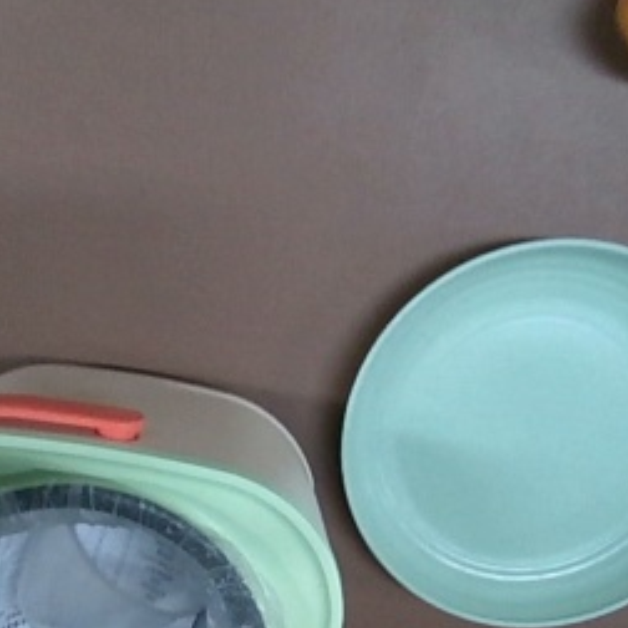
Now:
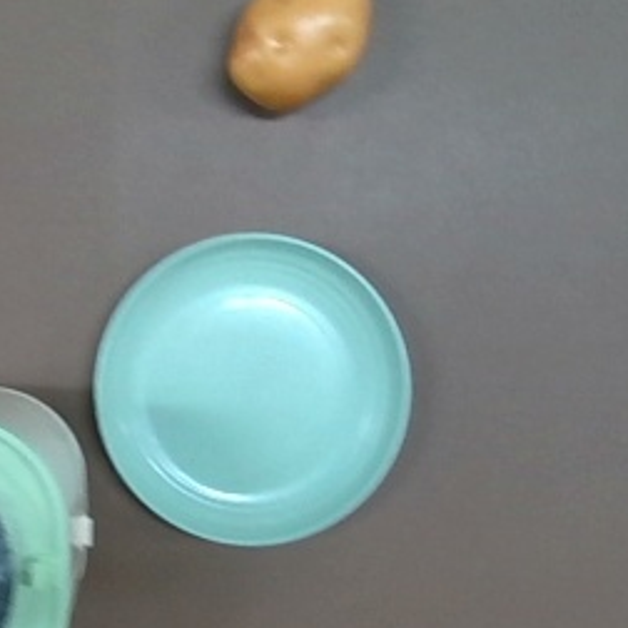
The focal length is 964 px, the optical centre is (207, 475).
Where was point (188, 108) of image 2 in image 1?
[535, 51]
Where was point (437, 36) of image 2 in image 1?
out of view
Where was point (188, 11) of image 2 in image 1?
out of view
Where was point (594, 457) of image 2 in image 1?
out of view
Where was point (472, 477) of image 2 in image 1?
out of view
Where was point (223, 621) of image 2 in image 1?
out of view
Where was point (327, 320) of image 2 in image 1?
out of view
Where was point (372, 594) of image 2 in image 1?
out of view
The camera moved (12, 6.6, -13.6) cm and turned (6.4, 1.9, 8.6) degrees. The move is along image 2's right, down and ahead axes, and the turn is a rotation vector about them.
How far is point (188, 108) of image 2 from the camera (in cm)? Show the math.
Match in image 1: (535, 51)
Lens distortion: small
With the camera's turn undone = (535, 51) rotated by (-6.4, -1.9, -8.6) degrees = (431, 138)
Disparity in x = 431 - 188 = 243 px
Pixels from centre = 431 - 207 = 224 px
Depth = (focal length · move right - pixels from centre · move ahead) / disparity = (964 · 12 - 224 · (-13.6)) / 243 = (11568 - (-3046.4)) / 243 = 14614.4 / 243 = 60.1 cm
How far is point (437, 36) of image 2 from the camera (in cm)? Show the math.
Match in image 1: out of view, so can't triangulate
Depth by eye ≈ 58.8 cm
